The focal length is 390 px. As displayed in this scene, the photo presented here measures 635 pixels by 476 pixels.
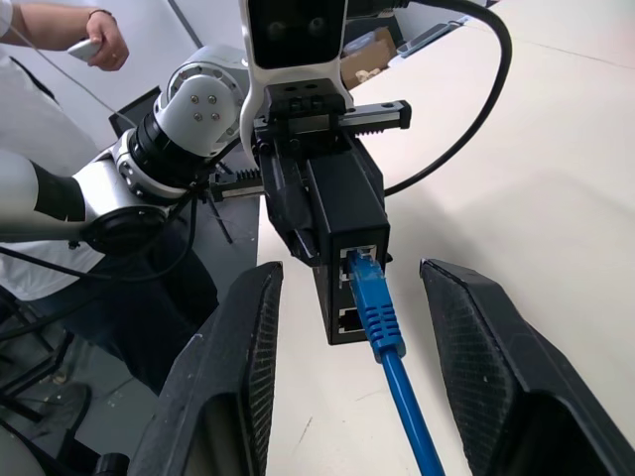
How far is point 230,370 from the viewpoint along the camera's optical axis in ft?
0.200

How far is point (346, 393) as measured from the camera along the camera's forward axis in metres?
0.242

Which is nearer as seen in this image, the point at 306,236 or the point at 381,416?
the point at 306,236

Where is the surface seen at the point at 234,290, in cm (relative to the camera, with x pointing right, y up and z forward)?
(-1.6, -1.1, 8.0)

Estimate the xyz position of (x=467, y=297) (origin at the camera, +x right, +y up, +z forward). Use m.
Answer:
(0.030, -0.011, 0.076)

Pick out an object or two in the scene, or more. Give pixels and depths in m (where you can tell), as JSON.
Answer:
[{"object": "bright blue Ethernet cable", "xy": [377, 302]}, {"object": "small matte black box", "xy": [342, 233], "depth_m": 0.125}]

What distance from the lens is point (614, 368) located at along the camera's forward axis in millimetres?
183

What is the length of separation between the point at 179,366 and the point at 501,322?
55 millimetres

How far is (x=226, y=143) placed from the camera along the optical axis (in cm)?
29.2

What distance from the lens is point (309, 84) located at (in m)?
0.189

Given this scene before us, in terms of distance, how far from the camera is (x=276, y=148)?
0.575ft

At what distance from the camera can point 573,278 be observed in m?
0.223

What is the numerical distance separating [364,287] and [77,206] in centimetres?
26.2

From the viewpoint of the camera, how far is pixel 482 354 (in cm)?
6.8

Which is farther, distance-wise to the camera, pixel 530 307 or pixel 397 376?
pixel 530 307

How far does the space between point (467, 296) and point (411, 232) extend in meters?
0.246

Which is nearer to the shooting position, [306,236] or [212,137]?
[306,236]

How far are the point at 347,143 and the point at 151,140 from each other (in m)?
0.168
